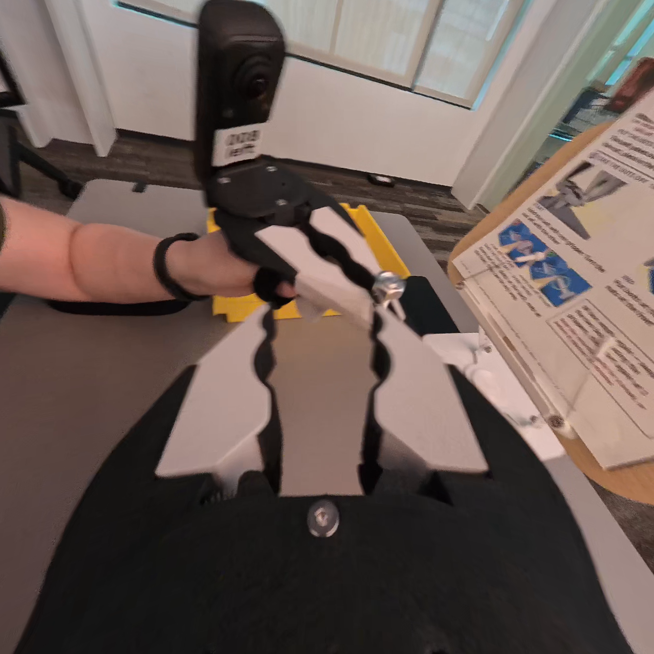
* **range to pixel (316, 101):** 236.7 cm
